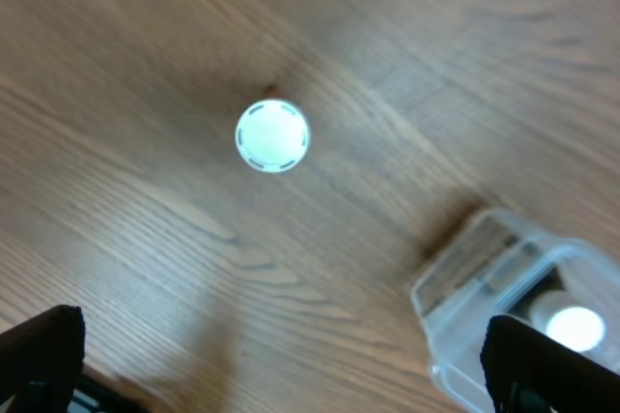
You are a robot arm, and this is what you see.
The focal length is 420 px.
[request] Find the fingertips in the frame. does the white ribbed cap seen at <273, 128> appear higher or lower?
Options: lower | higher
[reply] higher
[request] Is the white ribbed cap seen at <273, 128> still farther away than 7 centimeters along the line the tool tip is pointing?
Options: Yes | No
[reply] Yes
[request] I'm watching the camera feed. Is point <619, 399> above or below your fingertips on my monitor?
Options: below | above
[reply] below
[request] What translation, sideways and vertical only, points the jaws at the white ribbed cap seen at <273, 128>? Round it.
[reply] 0 centimeters to the left, 1 centimeter up.
